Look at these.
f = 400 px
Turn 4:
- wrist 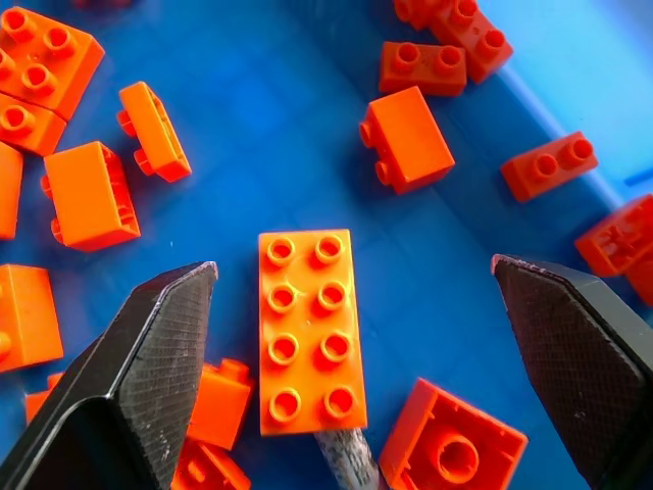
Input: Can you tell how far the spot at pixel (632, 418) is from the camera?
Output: 5.9 cm
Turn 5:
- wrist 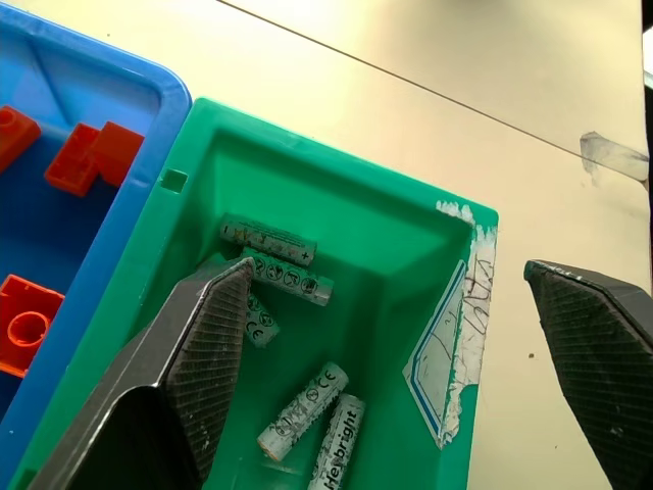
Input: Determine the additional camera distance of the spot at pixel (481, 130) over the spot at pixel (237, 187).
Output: 12.4 cm
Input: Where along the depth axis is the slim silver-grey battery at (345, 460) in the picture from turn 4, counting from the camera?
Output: 11.1 cm
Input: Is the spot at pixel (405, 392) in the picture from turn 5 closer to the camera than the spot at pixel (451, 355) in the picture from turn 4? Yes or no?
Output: No
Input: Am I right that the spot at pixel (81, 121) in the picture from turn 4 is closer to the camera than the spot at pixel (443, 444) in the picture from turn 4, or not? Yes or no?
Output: No
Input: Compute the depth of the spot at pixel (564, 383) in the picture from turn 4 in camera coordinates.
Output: 7.3 cm
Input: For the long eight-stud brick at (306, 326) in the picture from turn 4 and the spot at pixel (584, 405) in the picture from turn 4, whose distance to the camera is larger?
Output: The long eight-stud brick at (306, 326) in the picture from turn 4
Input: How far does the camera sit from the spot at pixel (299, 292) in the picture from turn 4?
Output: 11.9 cm
